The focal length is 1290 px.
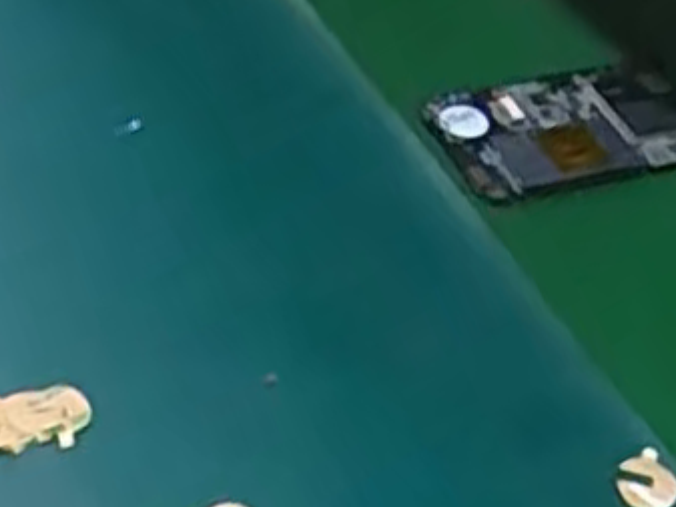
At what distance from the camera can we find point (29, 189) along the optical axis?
483 millimetres

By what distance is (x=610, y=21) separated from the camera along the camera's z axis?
2.972 feet

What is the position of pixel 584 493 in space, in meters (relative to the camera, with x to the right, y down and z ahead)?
(0.074, 0.072, 0.394)

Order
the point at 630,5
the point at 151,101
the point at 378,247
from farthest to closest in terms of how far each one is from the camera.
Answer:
the point at 630,5 > the point at 151,101 > the point at 378,247

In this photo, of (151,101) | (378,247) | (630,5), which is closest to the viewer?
(378,247)

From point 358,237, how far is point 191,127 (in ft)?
0.288

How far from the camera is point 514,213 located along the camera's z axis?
19.92 inches

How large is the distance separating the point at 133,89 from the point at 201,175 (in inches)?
2.18

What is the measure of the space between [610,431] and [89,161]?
8.62 inches

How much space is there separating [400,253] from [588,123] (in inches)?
4.91

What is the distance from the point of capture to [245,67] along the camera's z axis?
1.715 ft

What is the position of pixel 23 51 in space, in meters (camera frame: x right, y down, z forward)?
(-0.132, -0.085, 0.532)

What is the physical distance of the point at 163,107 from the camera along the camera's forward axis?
513 mm

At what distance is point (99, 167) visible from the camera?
49.2cm

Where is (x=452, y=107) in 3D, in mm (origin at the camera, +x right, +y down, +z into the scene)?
(47, -61, 536)

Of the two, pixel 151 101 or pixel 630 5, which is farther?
pixel 630 5

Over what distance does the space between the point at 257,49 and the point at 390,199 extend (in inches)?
3.79

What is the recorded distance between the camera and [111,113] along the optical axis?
0.510m

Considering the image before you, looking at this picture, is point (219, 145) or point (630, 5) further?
point (630, 5)

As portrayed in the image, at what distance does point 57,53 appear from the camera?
53.3 centimetres

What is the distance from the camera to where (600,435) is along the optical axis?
40.9 centimetres

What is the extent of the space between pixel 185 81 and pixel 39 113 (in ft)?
0.199
